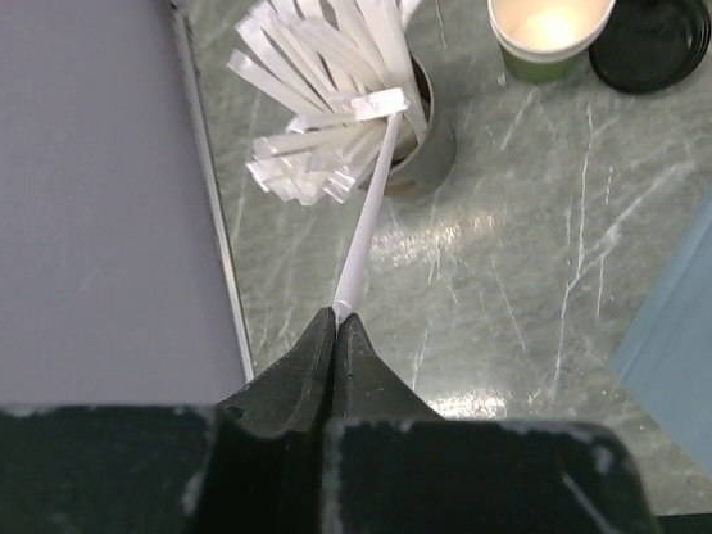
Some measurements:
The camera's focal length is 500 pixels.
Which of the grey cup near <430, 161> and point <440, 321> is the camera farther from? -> point <440, 321>
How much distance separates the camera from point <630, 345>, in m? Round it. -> 0.43 metres
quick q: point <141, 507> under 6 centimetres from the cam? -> yes
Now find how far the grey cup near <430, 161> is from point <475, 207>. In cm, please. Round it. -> 11 centimetres
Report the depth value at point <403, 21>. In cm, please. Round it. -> 32 centimetres
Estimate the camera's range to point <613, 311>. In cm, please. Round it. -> 47 centimetres
